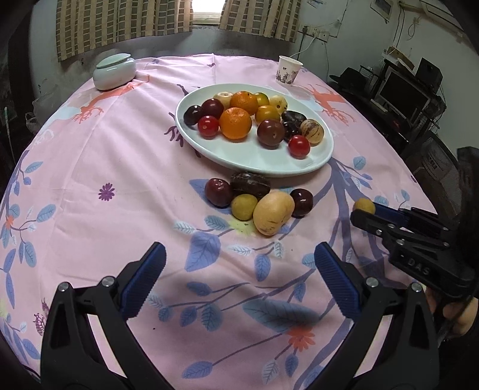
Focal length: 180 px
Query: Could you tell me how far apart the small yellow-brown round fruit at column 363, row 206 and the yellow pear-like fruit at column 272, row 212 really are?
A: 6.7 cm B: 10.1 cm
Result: B
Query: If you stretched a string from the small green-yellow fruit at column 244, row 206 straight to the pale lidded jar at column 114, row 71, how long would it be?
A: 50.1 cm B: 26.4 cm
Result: A
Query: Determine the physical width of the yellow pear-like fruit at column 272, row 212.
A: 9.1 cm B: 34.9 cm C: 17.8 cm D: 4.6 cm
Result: D
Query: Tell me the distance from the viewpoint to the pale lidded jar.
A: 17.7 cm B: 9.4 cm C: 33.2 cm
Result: C
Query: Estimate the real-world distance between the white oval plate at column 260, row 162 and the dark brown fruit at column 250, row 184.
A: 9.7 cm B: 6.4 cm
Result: B
